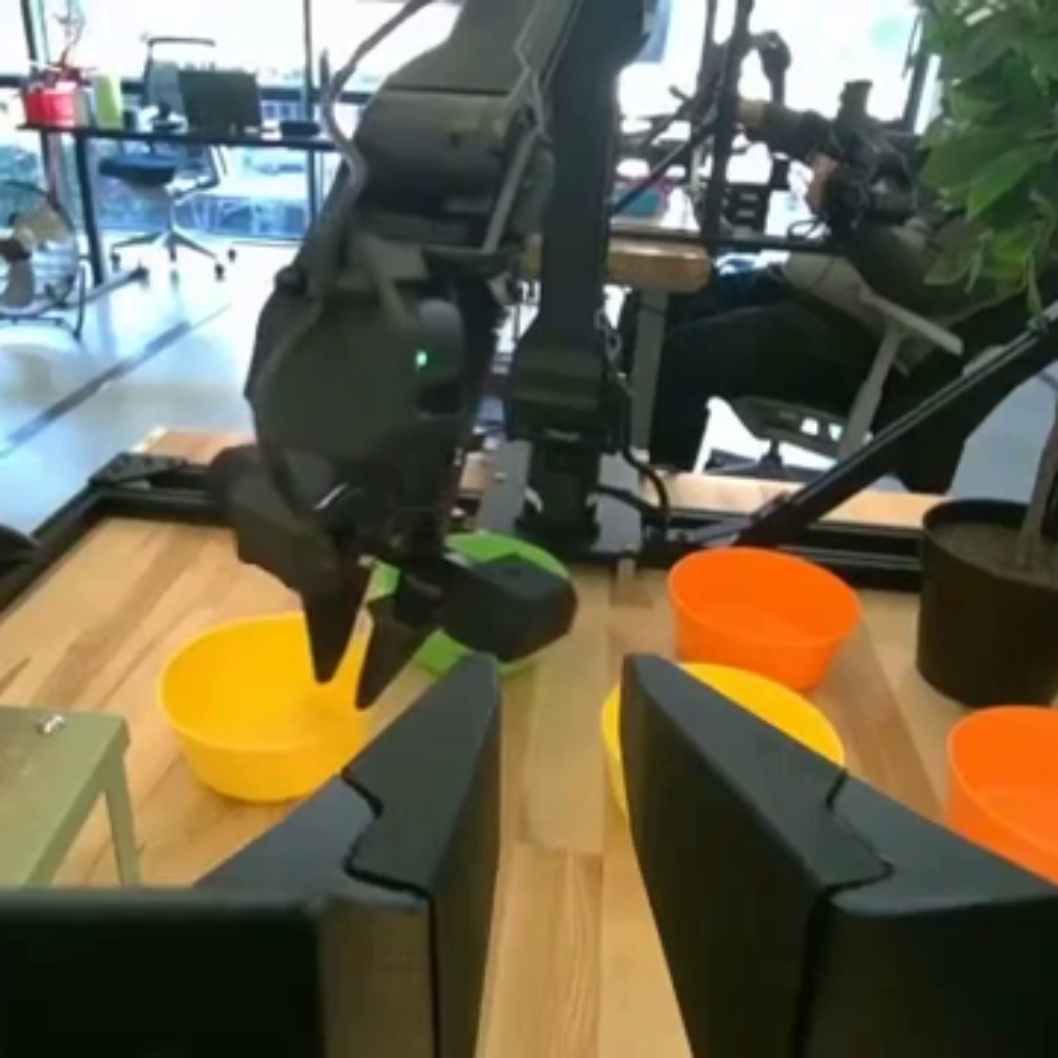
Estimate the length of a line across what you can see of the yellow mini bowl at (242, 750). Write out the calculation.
Physical size ≈ 10.4 cm
Edge pixels: (163, 708), (354, 708)
Size in pixels = 354 - 163 = 191 px
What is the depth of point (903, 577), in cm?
71.3
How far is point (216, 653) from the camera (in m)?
0.538
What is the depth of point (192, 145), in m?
4.487
